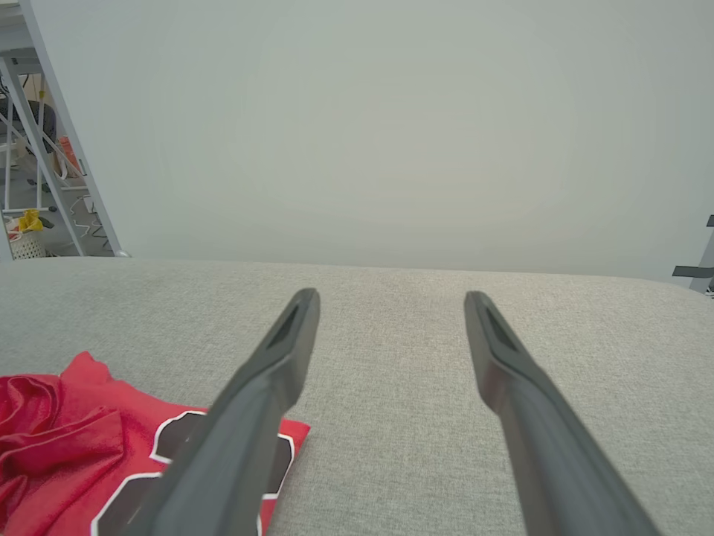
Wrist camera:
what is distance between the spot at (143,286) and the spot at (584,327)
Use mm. 499 millimetres.
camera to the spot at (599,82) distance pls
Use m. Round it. 0.49 metres.
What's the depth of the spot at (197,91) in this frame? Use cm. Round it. 65 centimetres.
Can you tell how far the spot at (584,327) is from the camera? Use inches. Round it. 14 inches.
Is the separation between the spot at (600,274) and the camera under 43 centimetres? No.
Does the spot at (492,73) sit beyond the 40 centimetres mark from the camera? Yes.
